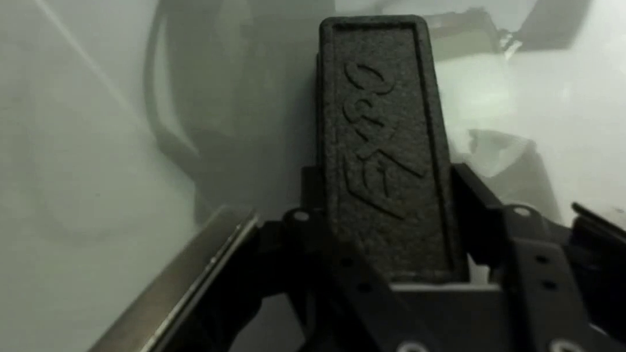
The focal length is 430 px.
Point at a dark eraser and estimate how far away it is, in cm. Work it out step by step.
Position in the image: (384, 158)
Edge pixels: (319, 161), (446, 141)
Size in pixels = √((446 − 319)² + (161 − 141)²) = 129 px
Physical size ≈ 4.9 cm
Depth = focal length × physical size ÷ size in pixels = 430 × 4.9 ÷ 129 = 16.3 cm
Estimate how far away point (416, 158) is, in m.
0.16
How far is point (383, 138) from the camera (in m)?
0.16
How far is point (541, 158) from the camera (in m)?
0.20
